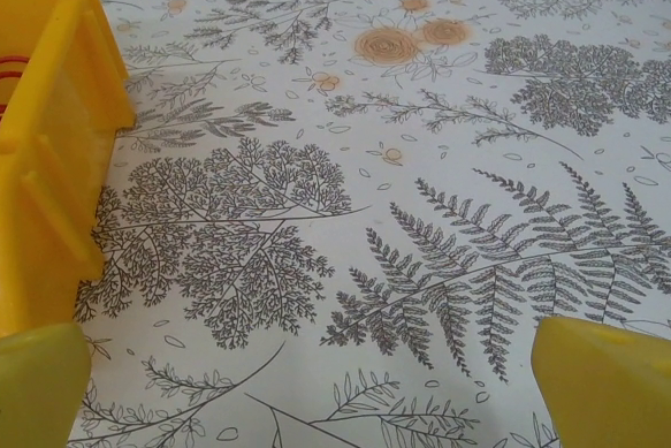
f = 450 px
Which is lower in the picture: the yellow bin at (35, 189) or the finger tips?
The finger tips are lower in the picture.

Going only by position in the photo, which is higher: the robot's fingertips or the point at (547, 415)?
The robot's fingertips are higher in the photo.

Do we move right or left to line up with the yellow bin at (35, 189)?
left

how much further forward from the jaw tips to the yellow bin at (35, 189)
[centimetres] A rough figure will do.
Around 5 centimetres to go.

